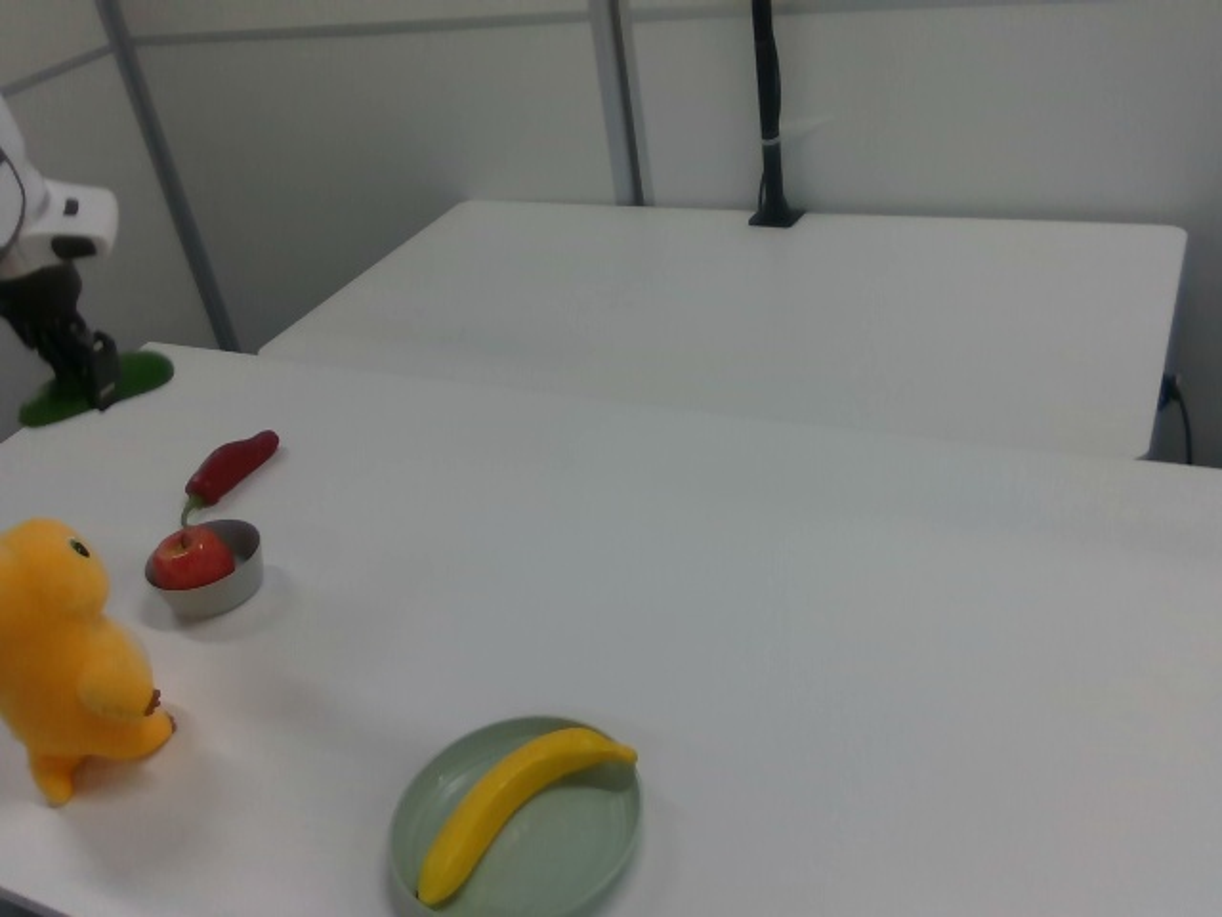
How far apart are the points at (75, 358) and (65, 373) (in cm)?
7.2
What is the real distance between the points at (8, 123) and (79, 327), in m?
0.193
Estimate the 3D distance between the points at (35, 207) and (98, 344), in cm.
13.2
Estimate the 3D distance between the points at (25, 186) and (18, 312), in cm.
11.8
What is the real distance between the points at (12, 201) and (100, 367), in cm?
20.1
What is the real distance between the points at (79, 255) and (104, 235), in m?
0.028
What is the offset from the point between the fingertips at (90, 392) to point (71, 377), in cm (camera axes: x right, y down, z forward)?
-1.9, -1.5, 0.2
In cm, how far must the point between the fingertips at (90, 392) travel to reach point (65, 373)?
2.8
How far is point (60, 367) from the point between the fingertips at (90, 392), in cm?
3.5
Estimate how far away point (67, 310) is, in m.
1.001
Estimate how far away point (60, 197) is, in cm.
95.6
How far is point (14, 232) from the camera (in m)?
0.861
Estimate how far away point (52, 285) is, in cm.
97.7
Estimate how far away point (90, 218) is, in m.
0.950
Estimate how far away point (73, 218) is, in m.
0.945
